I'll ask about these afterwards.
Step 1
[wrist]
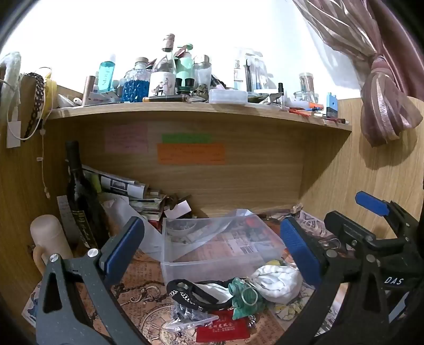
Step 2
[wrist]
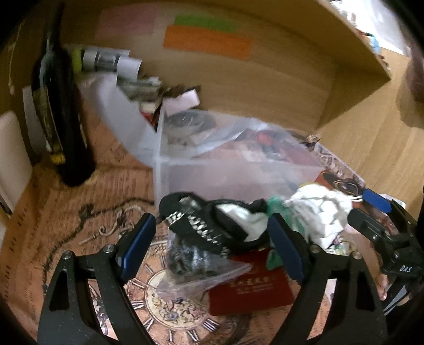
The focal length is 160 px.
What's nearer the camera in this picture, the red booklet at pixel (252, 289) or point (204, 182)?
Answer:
Going with the red booklet at pixel (252, 289).
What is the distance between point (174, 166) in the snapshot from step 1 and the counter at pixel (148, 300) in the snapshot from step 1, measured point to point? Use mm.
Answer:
Around 371 millimeters, point to point.
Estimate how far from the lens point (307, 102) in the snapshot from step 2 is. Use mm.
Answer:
Looks like 421 millimeters.
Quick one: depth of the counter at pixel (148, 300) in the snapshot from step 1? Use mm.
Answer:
Roughly 215 millimeters from the viewpoint.
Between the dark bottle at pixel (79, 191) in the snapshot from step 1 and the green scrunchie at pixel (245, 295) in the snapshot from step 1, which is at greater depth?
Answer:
That would be the dark bottle.
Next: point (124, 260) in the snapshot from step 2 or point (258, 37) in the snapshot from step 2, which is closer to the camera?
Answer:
Point (124, 260) in the snapshot from step 2, by the look of it.
